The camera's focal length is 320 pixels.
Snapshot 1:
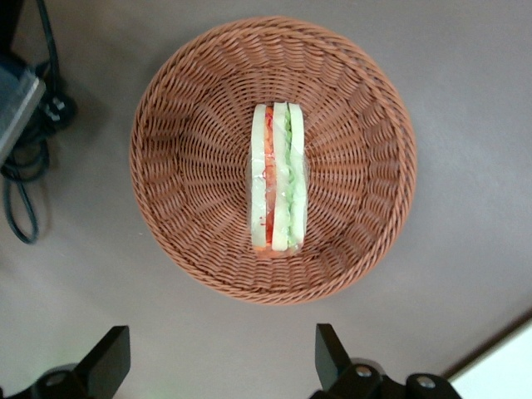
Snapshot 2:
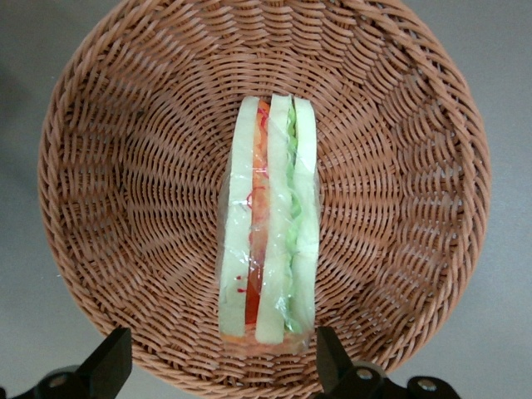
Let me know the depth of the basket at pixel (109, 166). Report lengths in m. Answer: 0.250 m
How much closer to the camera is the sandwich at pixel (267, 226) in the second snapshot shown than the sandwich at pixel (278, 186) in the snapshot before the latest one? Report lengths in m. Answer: 0.121 m
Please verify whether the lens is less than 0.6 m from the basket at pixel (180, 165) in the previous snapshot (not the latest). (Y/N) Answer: Y
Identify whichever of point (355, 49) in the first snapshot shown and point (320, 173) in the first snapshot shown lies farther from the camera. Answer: Point (320, 173) in the first snapshot shown
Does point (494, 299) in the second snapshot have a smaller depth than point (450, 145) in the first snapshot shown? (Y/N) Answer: Y
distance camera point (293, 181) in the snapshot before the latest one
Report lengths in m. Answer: 0.288 m
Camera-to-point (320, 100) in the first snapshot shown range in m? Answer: 0.336 m
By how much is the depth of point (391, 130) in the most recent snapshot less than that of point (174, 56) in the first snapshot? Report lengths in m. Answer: 0.074 m
